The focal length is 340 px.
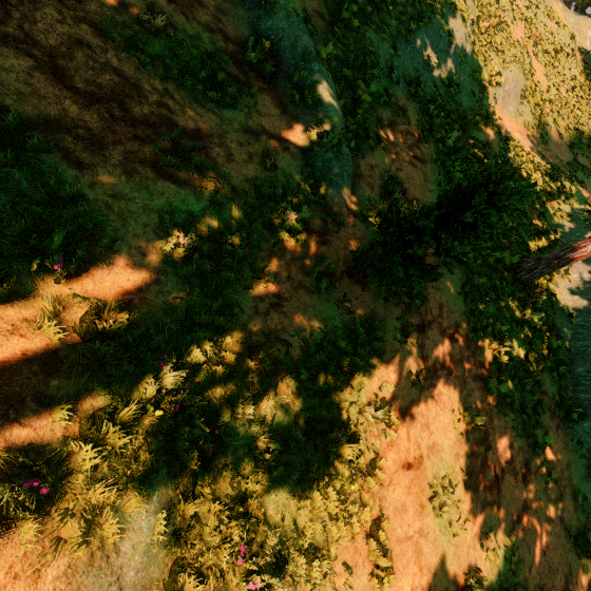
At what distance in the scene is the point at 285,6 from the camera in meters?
7.44

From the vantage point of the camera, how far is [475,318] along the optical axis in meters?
9.86

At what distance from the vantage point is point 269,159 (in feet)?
22.0

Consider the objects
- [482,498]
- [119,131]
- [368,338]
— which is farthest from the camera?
[482,498]

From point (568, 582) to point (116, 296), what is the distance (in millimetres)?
12528

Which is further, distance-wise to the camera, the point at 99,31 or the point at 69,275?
the point at 99,31

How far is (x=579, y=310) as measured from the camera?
1213cm

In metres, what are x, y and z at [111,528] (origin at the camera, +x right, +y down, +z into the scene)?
(-1.81, 2.30, 3.44)

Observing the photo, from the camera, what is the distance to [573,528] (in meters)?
9.21

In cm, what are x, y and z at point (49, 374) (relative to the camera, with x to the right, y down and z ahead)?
(-249, 80, 355)

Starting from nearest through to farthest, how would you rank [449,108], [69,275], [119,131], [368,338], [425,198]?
[69,275]
[119,131]
[368,338]
[425,198]
[449,108]

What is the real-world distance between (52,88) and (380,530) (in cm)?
807

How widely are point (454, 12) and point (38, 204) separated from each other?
15326 mm

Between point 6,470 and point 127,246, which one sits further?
point 127,246

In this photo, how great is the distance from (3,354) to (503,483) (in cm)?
1039

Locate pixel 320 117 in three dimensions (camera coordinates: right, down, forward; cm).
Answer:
(58, -405, 765)

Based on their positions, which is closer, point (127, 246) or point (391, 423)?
point (127, 246)

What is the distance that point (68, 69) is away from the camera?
465 centimetres

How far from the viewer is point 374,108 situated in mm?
9972

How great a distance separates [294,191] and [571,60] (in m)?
29.1

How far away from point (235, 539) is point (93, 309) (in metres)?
3.40

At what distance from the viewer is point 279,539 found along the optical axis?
468 cm

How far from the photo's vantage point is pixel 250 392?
5.22 meters
